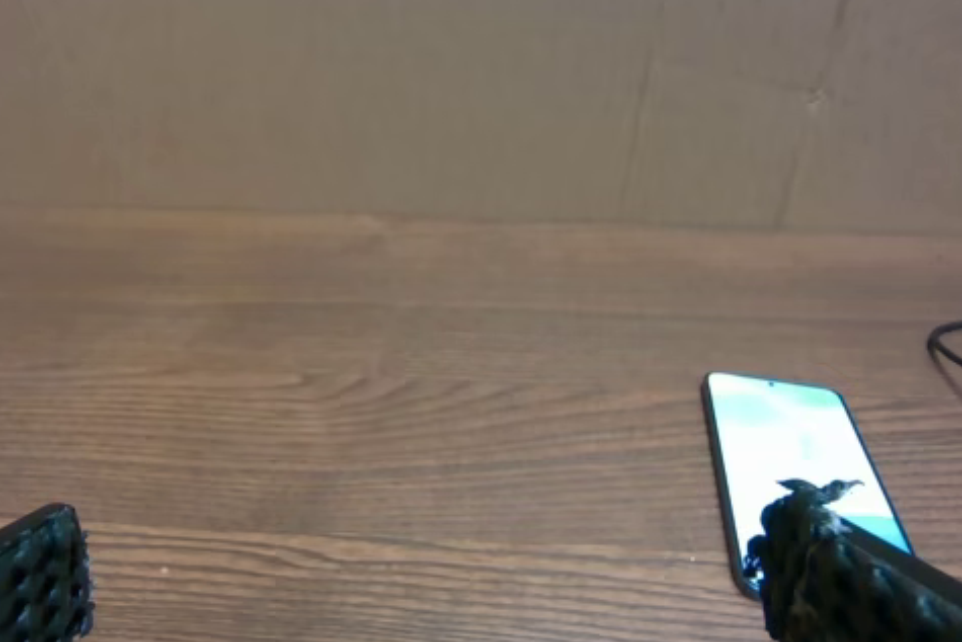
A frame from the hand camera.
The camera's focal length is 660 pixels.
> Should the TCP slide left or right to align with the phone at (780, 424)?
Right.
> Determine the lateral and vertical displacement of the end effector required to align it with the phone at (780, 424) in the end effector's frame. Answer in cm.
Right by 20.4cm and down by 14.3cm.
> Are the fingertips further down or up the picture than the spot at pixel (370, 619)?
Up.
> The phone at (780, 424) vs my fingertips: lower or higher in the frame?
Higher.
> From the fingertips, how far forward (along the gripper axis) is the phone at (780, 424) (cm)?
22.3cm.
